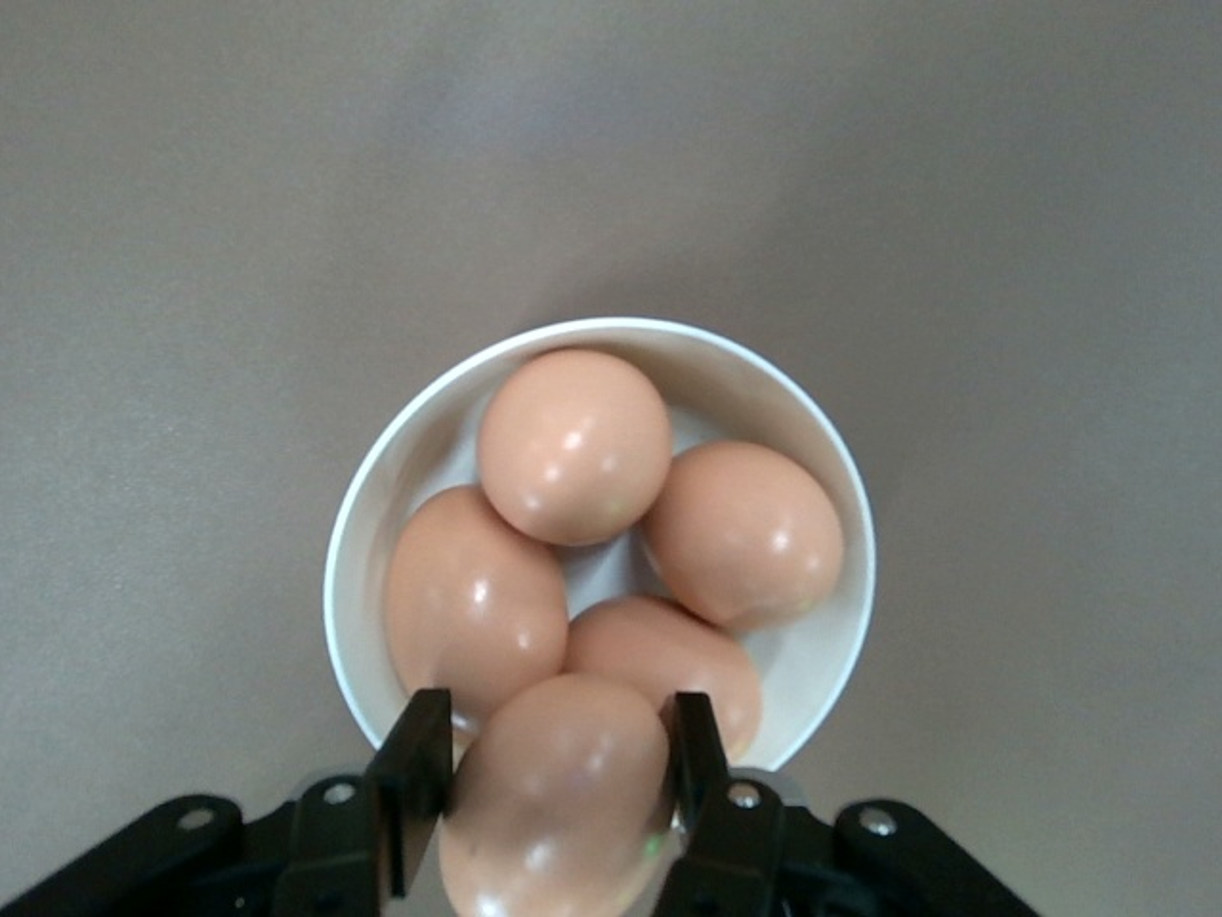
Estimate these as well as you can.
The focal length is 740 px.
true width of the brown egg seen at column 745, row 543 (cm) = 4
distance between the bowl seen at column 722, row 392 and the brown egg seen at column 745, row 543 (cm) = 4
